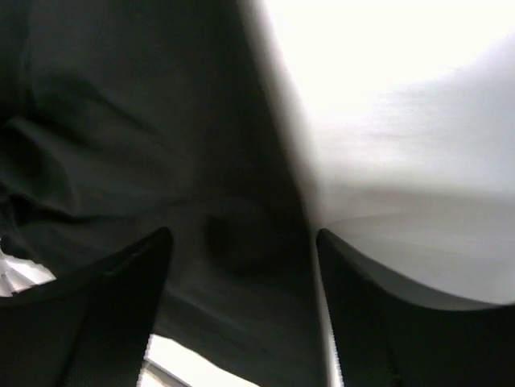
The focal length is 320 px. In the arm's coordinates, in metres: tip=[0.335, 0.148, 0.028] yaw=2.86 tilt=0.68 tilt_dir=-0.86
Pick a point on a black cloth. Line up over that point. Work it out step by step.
Black cloth: at (138, 129)
Going straight down, the gripper lands at: (258, 221)
Offset right in the picture ≈ -0.076 m
Offset up in the picture ≈ 0.034 m
Picture right, in the arm's axes = (cos(yaw), sin(yaw)) = (cos(2.86), sin(2.86)) = (-0.961, 0.278)
Picture up, in the arm's axes = (-sin(yaw), cos(yaw)) = (-0.278, -0.961)
Move = offset right × picture right + offset up × picture up = -0.076 × (-0.961, 0.278) + 0.034 × (-0.278, -0.961) = (0.064, -0.054) m
Target = tip + move = (0.335, 0.148) + (0.064, -0.054) = (0.399, 0.094) m
Distance to move = √(0.064² + (-0.054)²) = 0.084 m
Lined up to begin with (within 0.02 m)? 0.084 ≥ 0.02, so no
